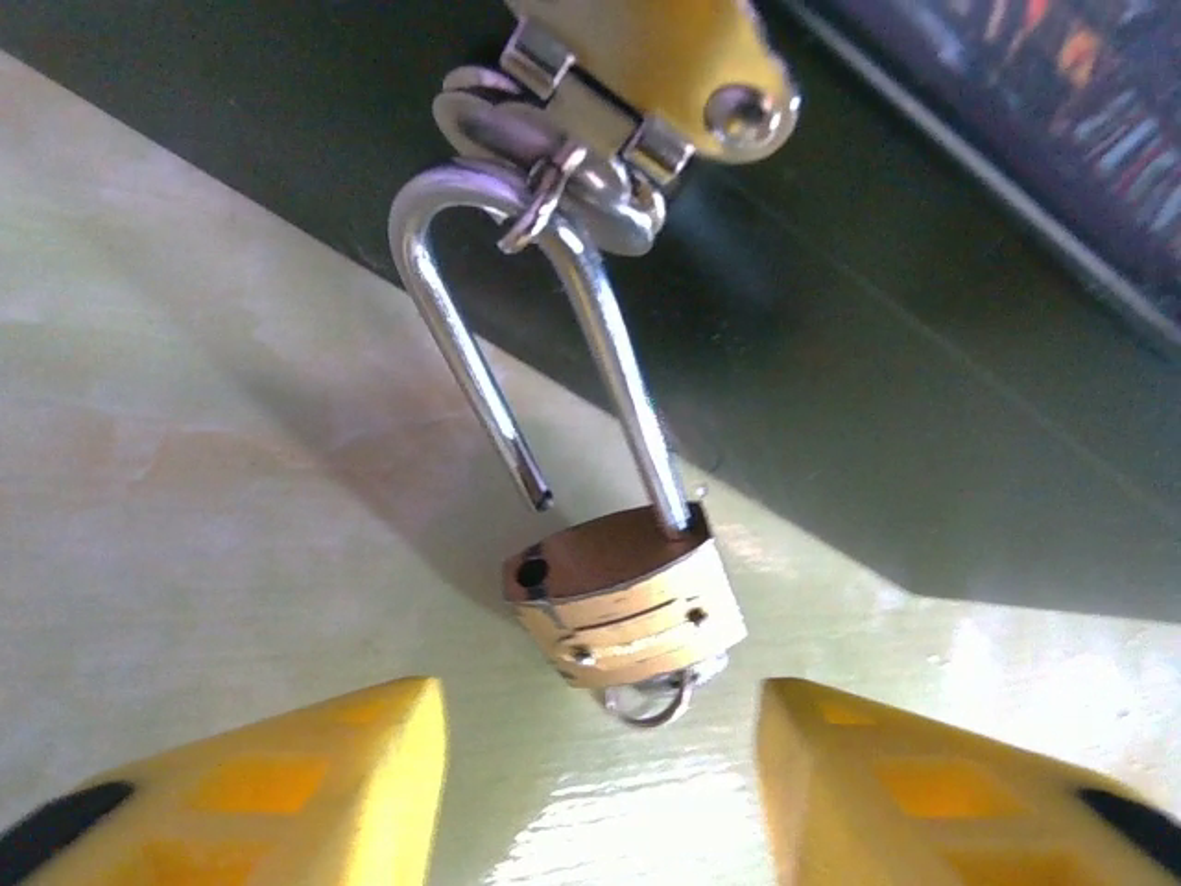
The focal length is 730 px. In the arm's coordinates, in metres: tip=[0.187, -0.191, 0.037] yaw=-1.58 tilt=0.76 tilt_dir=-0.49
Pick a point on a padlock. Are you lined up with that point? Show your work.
Padlock: at (619, 598)
Spot straight below the gripper: (598, 669)
Offset right in the image: about -0.002 m
Offset up in the image: about 0.010 m
Image right, in the arm's axes = (cos(yaw), sin(yaw)) = (cos(-1.58), sin(-1.58)) = (-0.009, -1.000)
Image up, in the arm's axes = (-sin(yaw), cos(yaw)) = (1.000, -0.009)
Move = offset right * image right + offset up * image up = -0.002 * (-0.009, -1.000) + 0.010 * (1.000, -0.009) = (0.010, 0.002) m
New position = tip + move = (0.187, -0.191) + (0.010, 0.002) = (0.197, -0.189) m
Length of the move = sqrt(0.010^2 + 0.002^2) = 0.010 m
Lined up (within 0.02 m)? 0.010 < 0.02, so yes
